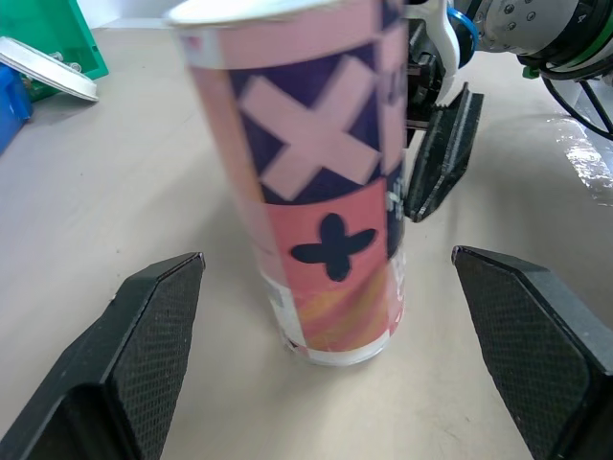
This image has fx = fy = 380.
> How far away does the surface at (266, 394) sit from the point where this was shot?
Around 6.5 inches
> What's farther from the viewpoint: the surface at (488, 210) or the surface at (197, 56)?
The surface at (488, 210)
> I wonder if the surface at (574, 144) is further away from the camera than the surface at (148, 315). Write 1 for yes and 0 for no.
1
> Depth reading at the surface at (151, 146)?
Around 14.3 inches
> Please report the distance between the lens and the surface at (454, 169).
Around 5.7 inches
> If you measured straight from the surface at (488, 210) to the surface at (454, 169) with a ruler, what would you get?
Around 5.1 inches
